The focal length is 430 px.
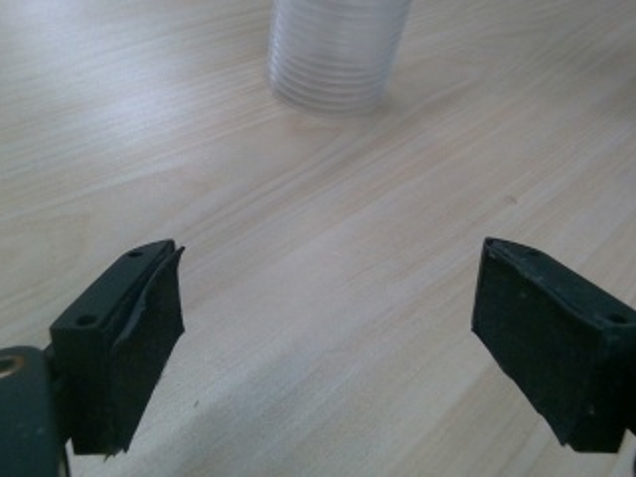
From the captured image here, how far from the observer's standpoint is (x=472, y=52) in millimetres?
316

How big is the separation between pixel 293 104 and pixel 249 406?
0.164 metres

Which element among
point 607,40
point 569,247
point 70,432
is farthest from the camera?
point 607,40

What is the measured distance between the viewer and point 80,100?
8.61 inches

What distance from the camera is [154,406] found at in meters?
0.133

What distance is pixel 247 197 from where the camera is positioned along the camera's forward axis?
0.639 feet

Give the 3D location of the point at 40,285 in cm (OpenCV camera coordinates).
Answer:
(-10.3, 1.7, 15.2)

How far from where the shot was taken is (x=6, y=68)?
22.6 centimetres

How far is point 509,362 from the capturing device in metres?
0.090

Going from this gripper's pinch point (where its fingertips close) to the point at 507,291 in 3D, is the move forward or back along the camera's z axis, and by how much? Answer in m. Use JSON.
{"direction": "back", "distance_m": 0.025}

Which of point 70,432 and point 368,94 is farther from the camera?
point 368,94

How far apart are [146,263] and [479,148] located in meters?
0.212

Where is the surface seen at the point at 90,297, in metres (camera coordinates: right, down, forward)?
(-0.039, 0.010, 0.070)

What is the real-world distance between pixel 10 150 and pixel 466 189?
220mm

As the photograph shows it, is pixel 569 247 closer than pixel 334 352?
No

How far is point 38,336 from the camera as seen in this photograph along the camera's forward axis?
14.0 centimetres

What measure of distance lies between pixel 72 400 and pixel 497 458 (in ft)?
0.433

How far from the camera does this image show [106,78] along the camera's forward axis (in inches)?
9.18

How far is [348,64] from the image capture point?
0.219 m

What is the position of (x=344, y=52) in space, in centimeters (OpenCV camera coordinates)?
(1.3, -9.2, 21.4)

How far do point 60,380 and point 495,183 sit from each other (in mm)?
216

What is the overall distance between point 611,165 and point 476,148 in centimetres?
7.8

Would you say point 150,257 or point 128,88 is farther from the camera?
point 128,88

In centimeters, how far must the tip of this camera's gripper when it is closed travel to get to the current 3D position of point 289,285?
5.8

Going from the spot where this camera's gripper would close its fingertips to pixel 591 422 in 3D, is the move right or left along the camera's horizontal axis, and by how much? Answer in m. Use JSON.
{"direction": "right", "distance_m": 0.043}

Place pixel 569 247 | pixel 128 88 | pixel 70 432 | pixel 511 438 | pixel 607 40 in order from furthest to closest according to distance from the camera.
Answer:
pixel 607 40
pixel 128 88
pixel 569 247
pixel 511 438
pixel 70 432

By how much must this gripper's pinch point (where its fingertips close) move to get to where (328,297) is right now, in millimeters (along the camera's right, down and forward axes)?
(3, 15, 55)
